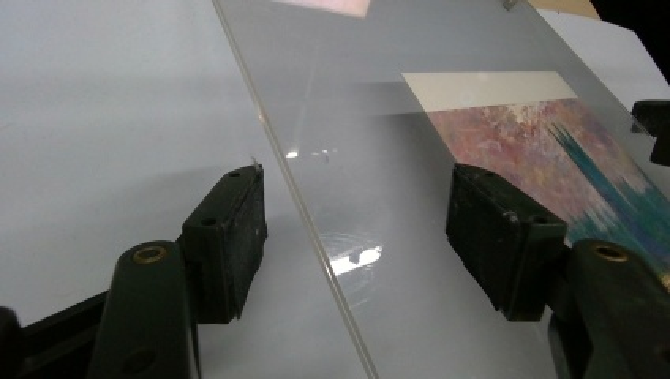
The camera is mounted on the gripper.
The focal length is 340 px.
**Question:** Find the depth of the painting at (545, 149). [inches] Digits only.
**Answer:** 6.2

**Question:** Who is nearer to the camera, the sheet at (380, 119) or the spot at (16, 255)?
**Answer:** spot at (16, 255)

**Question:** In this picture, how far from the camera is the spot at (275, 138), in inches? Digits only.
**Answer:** 5.4

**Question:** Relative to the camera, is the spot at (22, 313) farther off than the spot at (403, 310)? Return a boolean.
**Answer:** False

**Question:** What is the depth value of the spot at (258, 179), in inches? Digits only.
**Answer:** 3.6

